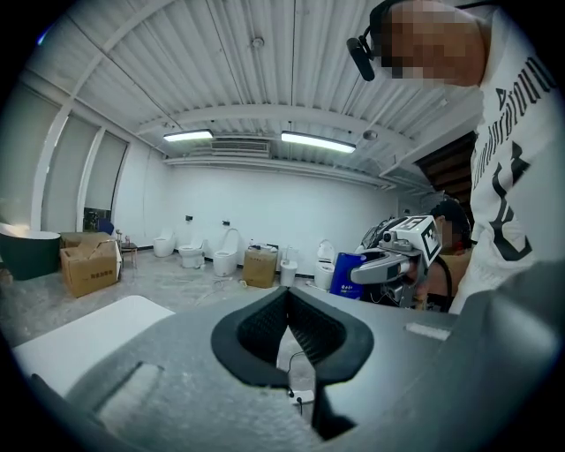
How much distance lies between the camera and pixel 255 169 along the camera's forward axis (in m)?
3.27

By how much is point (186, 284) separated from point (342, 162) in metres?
4.17

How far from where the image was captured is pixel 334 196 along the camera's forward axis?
327.9cm

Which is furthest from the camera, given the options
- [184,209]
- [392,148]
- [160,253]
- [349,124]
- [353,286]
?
[184,209]

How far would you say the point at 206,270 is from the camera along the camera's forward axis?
2625 millimetres

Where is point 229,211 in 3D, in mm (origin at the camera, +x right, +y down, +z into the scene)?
(-1359, -333, 3264)

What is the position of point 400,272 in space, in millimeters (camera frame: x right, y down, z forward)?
(180, 74, 160)

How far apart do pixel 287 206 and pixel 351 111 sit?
7.653ft

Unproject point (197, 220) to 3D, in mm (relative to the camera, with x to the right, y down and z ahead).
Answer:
(-2323, -113, 3253)

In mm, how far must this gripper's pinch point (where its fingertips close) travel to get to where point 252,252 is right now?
2444

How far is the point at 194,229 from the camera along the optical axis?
127.61 inches

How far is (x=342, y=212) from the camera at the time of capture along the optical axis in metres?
3.26

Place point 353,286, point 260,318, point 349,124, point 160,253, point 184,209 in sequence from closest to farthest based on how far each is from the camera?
point 260,318 → point 353,286 → point 349,124 → point 160,253 → point 184,209

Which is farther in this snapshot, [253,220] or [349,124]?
[253,220]

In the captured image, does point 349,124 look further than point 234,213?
No

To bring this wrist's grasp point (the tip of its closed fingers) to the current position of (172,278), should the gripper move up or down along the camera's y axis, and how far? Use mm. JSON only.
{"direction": "down", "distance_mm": 929}

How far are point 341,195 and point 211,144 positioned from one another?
334.7 centimetres

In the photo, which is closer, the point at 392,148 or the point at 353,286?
the point at 353,286

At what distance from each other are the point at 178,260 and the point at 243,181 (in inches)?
101.81

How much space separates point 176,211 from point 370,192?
18.176 ft

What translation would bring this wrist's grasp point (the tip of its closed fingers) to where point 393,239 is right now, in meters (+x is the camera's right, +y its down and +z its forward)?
(0.197, -0.025, 0.098)

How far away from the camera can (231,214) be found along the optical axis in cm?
326.2

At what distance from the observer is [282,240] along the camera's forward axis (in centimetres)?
323.7

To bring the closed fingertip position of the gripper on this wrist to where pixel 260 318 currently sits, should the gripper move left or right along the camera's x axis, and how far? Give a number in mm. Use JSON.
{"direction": "left", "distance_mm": 24}

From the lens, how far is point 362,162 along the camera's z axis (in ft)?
8.96

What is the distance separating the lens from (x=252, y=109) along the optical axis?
5.274 feet

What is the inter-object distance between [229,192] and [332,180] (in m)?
2.69
